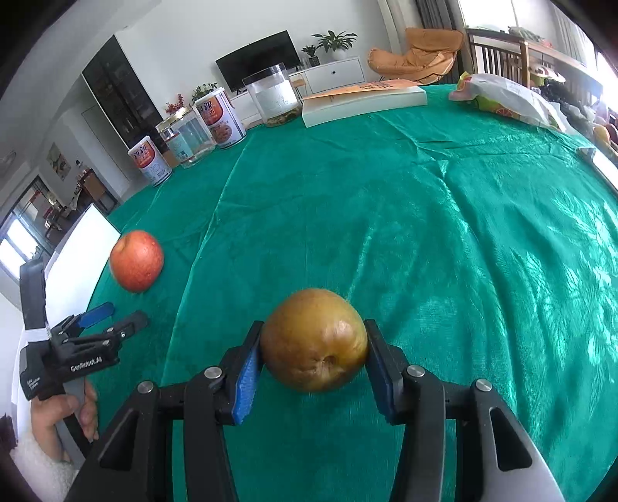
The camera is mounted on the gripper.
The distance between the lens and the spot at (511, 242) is 12.2 centimetres.
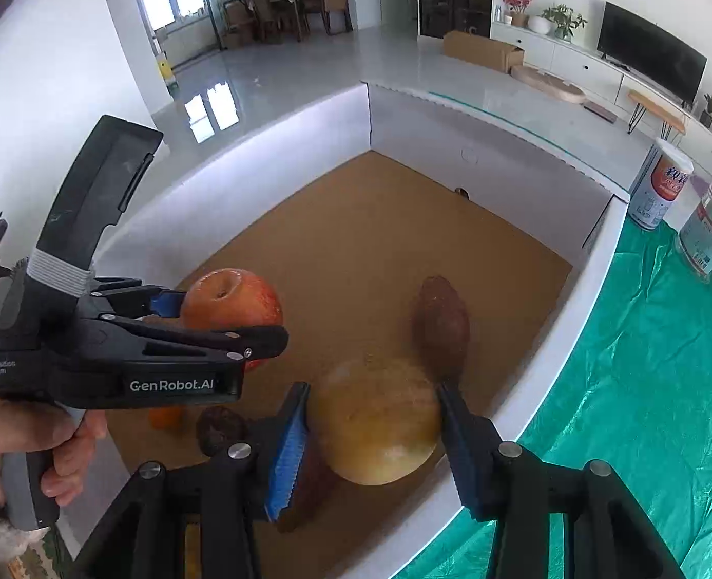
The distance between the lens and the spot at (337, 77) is 203.0 centimetres.
